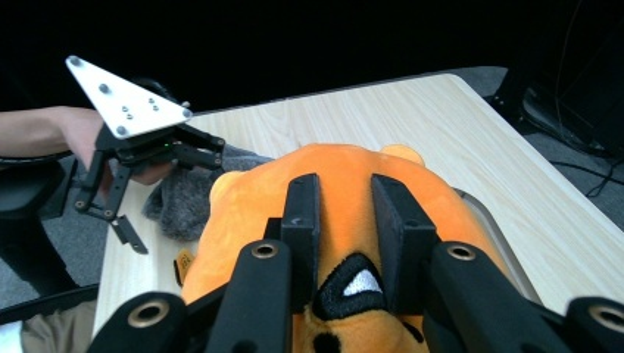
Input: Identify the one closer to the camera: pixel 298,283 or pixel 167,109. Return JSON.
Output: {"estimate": "pixel 298,283"}
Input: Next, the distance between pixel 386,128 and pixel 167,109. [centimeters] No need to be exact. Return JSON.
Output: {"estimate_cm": 34}
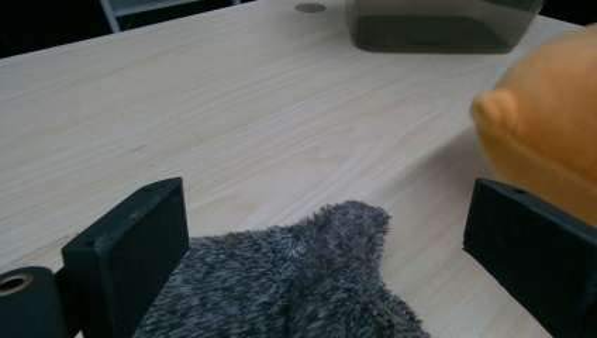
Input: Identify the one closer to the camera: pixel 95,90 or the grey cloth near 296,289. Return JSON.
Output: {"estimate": "grey cloth near 296,289"}
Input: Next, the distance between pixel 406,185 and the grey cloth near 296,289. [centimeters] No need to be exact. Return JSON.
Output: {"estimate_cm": 12}
